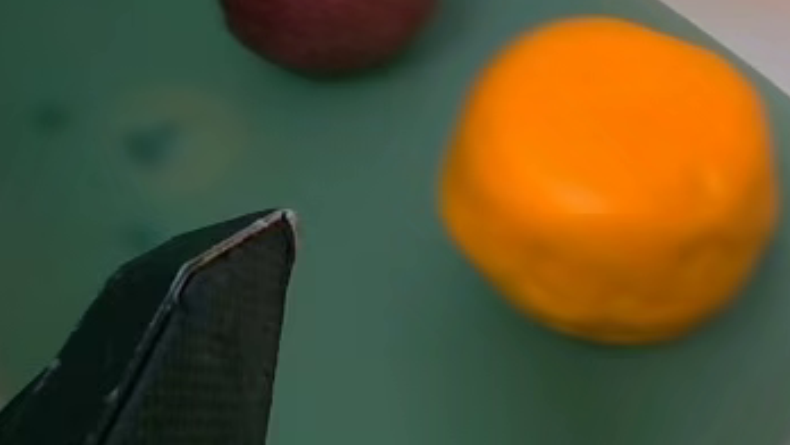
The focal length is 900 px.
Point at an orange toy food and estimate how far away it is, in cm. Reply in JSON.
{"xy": [611, 187], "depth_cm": 17.3}
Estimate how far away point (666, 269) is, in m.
0.175
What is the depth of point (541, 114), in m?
0.183
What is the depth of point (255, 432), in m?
0.086
